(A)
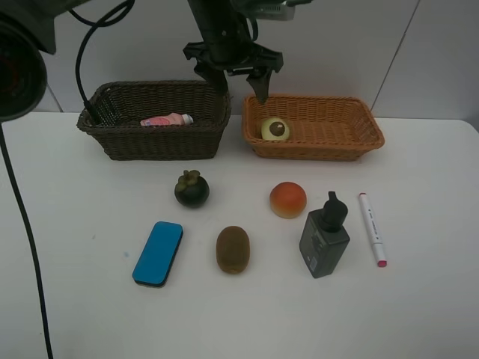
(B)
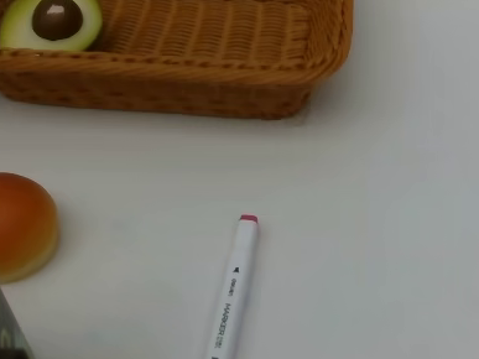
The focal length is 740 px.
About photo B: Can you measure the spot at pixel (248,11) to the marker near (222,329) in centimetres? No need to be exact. 32
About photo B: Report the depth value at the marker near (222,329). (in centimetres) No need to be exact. 42
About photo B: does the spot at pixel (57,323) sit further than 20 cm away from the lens Yes
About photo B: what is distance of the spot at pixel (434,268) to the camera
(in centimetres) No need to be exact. 46
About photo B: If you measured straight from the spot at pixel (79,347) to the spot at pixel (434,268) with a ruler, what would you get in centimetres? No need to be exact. 22
